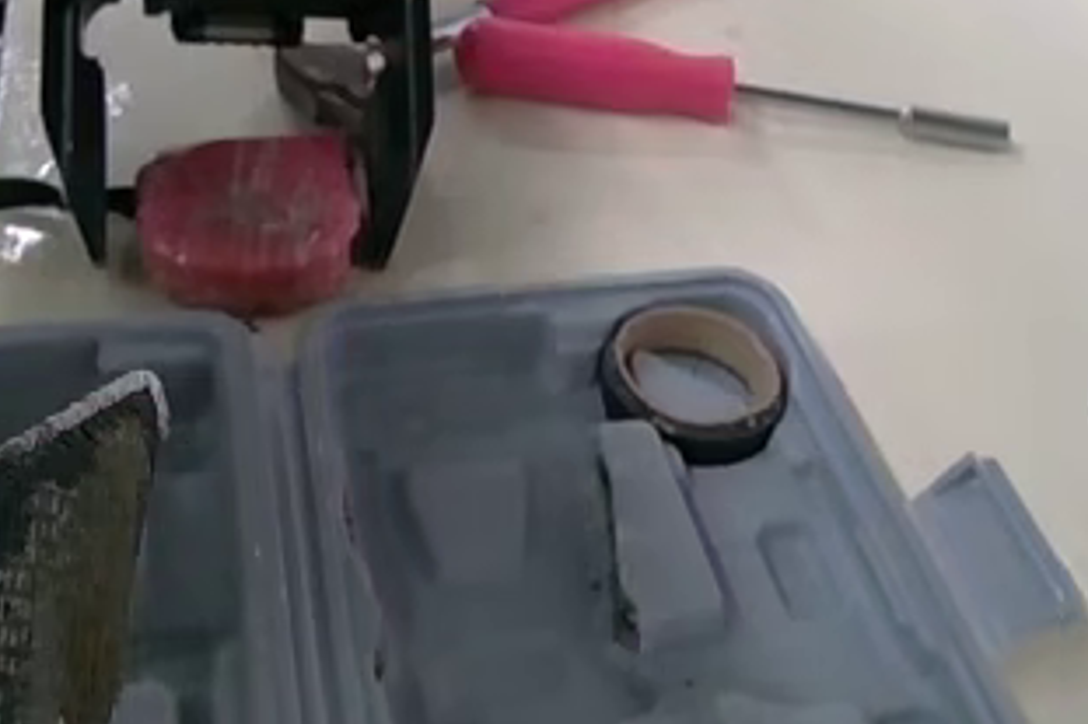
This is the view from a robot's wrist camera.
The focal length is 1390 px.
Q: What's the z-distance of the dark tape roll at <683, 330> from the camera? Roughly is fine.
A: In this image, the depth of the dark tape roll at <683, 330> is roughly 334 millimetres.
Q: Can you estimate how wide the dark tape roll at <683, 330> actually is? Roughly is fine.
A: The true width of the dark tape roll at <683, 330> is 44 millimetres.
